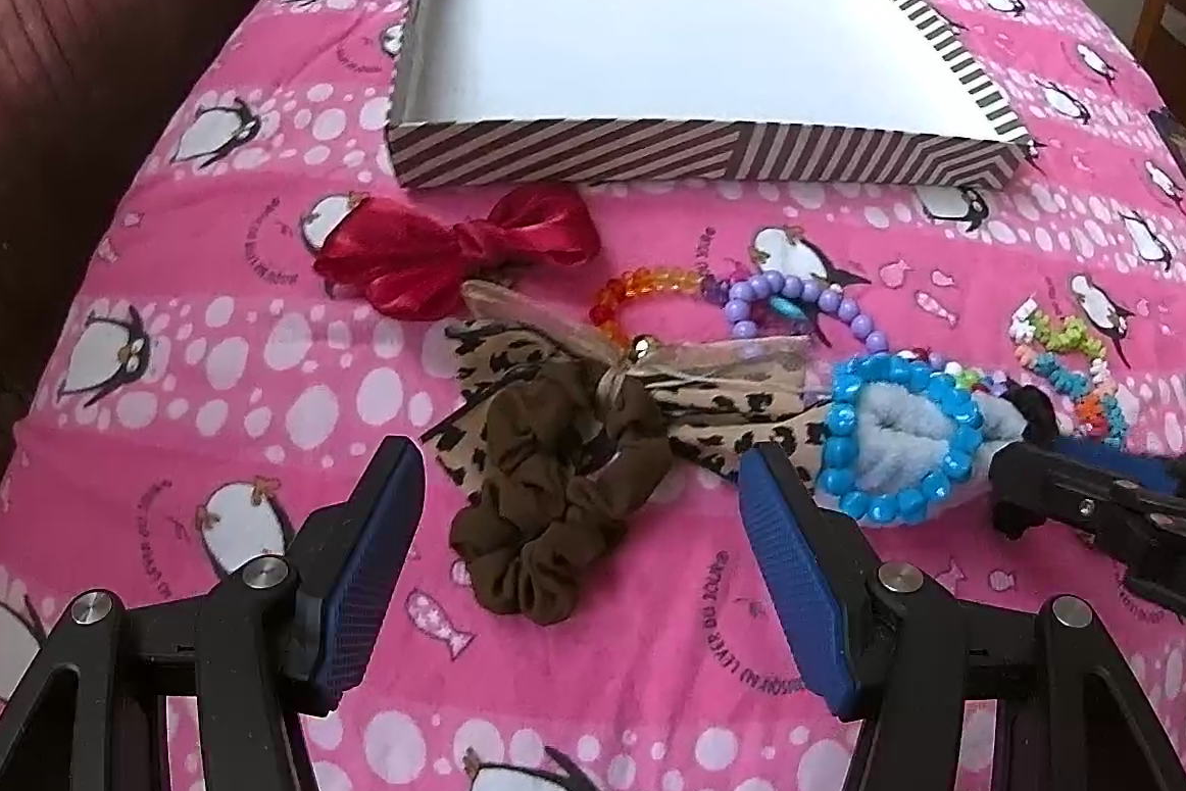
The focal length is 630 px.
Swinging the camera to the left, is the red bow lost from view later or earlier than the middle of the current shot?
Later
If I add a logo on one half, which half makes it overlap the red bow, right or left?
Left
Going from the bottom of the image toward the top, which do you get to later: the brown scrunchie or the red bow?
The red bow
